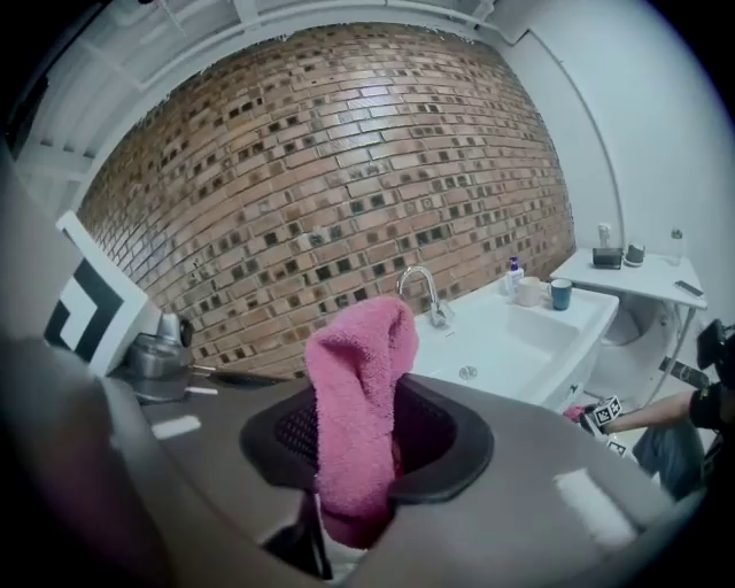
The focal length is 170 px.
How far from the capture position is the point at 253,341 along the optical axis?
59.9cm

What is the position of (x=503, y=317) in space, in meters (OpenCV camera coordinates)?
(0.512, 0.106, 0.558)

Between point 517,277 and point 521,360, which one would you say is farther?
point 517,277

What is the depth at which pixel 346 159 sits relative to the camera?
0.518 m

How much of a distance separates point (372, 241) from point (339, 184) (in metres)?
0.230

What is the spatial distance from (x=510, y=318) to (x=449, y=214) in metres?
0.465

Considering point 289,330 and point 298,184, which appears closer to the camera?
point 298,184

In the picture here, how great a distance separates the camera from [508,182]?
621 millimetres

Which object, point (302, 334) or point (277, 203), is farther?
point (302, 334)

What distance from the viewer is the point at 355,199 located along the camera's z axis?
55.3 cm

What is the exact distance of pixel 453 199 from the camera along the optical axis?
23.74 inches

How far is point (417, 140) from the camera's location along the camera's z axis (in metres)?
0.534

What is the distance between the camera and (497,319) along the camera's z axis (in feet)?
1.838

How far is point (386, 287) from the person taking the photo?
63.6 centimetres

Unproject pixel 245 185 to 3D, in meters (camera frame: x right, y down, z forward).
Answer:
(-0.434, -0.367, 0.481)

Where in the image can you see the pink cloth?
(360,401)

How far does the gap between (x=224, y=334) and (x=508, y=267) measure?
130.5 cm

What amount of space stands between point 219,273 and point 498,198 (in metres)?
1.209
